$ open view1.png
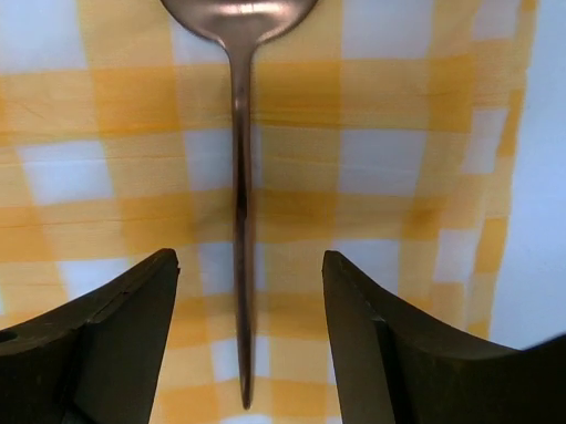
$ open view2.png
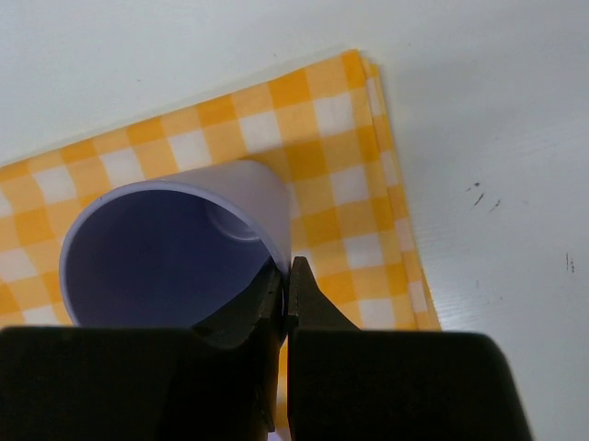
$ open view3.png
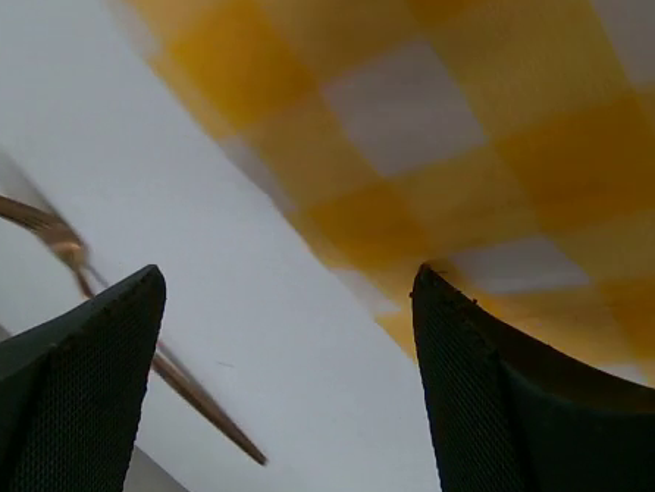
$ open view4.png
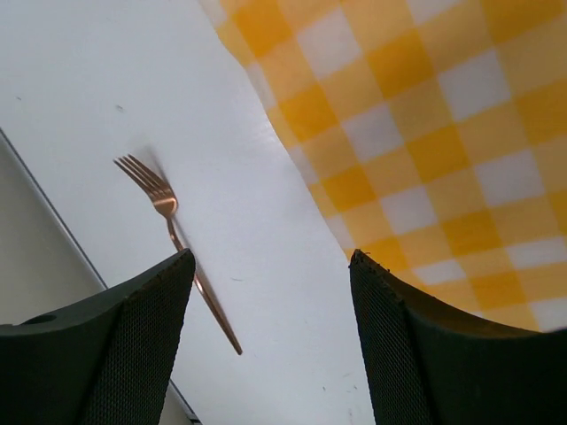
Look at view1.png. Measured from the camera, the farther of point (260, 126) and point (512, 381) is point (260, 126).
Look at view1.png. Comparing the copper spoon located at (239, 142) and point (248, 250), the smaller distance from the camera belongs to the copper spoon located at (239, 142).
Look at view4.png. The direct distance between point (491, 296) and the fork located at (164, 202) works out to 25.0 cm.
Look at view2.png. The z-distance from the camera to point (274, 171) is 25.7 cm.
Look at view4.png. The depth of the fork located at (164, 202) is 29.1 cm.
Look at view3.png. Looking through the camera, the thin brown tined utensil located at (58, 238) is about 24.2 cm away.
